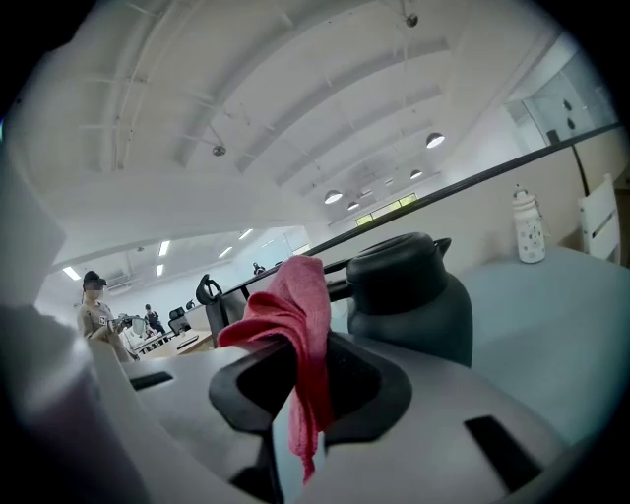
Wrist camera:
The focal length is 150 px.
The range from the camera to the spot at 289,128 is 248.2 centimetres.
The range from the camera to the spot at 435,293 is 9.3 centimetres.
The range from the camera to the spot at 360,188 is 559.2 centimetres.
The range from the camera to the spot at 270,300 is 10.0 centimetres.
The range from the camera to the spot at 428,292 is 9.3 centimetres.
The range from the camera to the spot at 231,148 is 231.6 centimetres.
